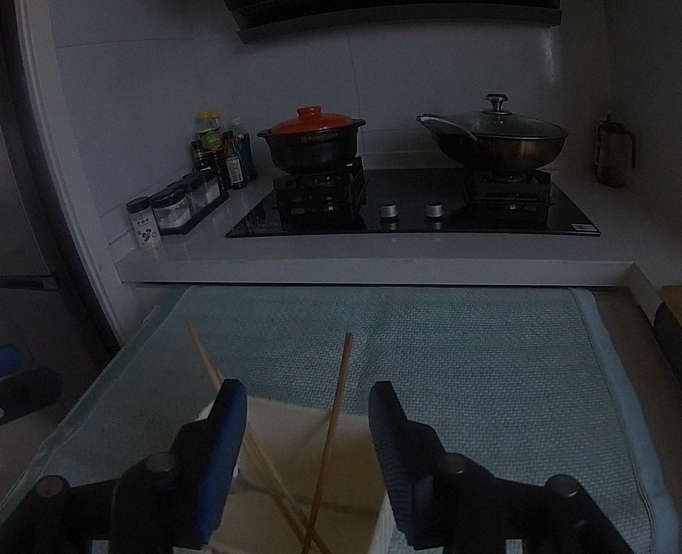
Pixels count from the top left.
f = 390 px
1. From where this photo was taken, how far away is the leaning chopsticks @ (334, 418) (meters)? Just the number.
0.273
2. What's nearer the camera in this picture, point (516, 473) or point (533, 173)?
point (516, 473)
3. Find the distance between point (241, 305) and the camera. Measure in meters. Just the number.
0.644
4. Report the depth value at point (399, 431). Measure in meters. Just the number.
0.089
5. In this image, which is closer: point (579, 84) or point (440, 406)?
point (440, 406)
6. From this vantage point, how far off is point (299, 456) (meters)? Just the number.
0.291
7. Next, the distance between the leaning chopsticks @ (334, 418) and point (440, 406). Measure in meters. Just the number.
0.193
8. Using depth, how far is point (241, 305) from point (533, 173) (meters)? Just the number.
0.657
